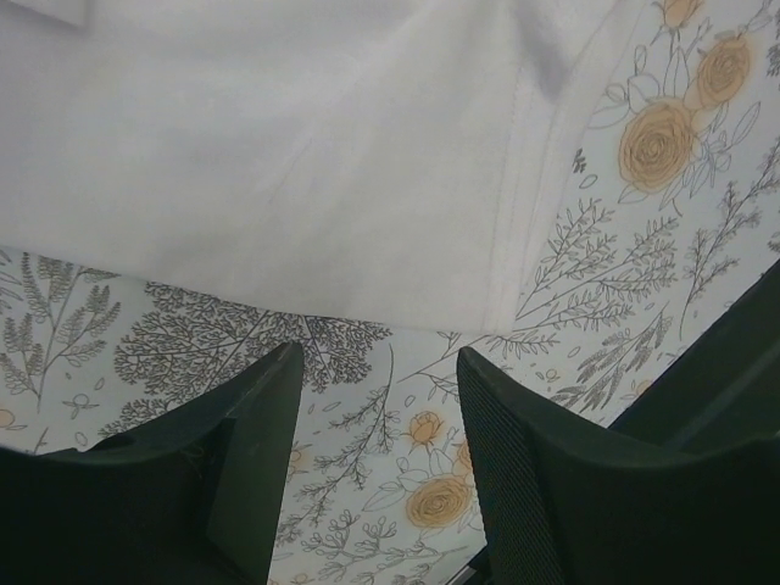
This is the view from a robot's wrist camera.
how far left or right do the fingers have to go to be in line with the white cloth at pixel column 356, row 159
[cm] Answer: Around 0.8 centimeters left.
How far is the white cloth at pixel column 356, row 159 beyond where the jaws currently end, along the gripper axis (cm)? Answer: Looks like 7.9 centimeters.
